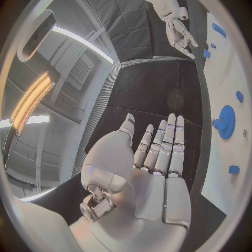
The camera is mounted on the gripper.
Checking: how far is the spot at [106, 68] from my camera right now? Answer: about 1.63 m
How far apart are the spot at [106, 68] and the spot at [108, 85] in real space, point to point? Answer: about 0.67 m
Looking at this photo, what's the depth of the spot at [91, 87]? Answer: about 1.70 m
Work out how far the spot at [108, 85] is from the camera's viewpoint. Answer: about 1.33 m
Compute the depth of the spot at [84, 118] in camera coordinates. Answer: about 1.50 m
